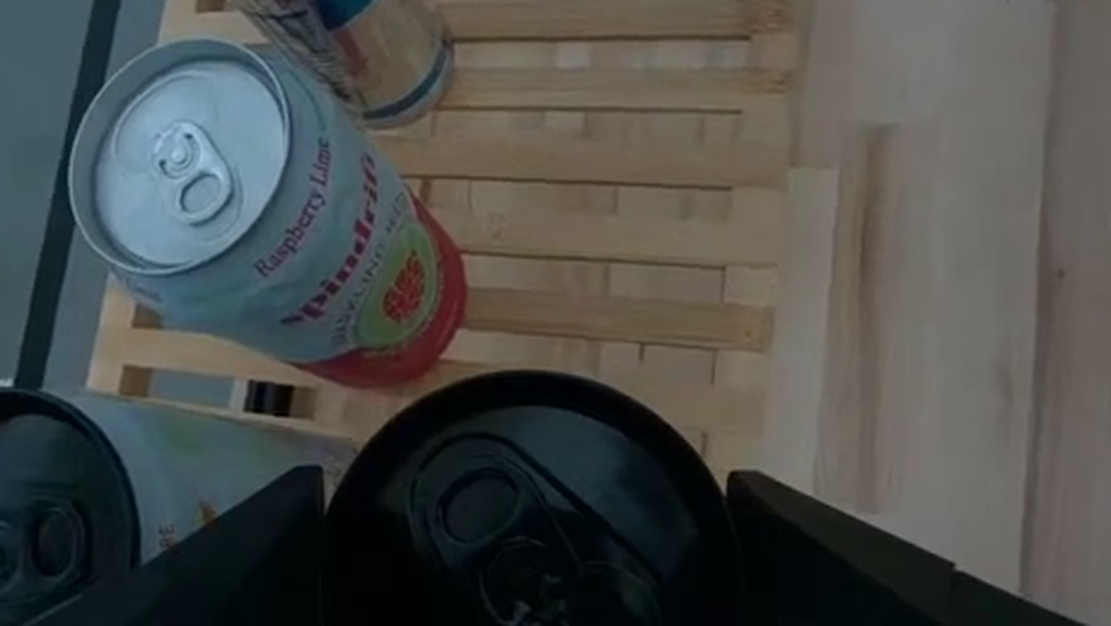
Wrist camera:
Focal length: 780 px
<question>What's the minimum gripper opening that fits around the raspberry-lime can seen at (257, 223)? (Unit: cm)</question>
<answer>It's about 6.0 cm across.</answer>
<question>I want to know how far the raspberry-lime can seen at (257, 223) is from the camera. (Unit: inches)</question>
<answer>It's 6.1 in away.</answer>
